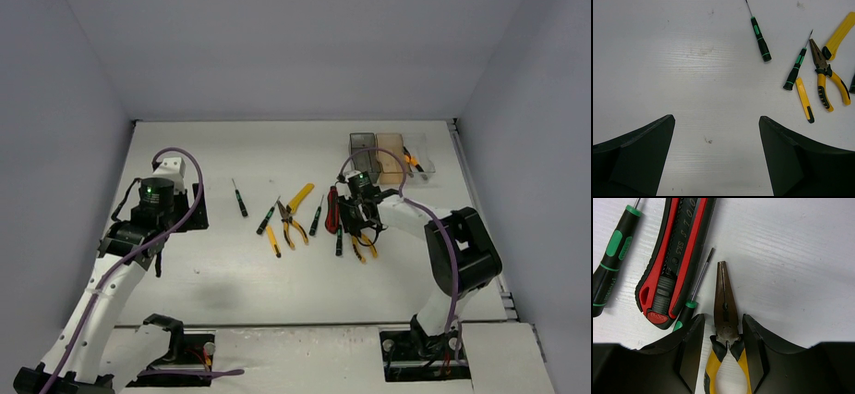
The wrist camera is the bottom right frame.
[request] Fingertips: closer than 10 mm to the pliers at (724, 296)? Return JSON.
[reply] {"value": false}
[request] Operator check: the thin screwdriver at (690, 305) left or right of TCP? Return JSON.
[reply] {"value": "left"}
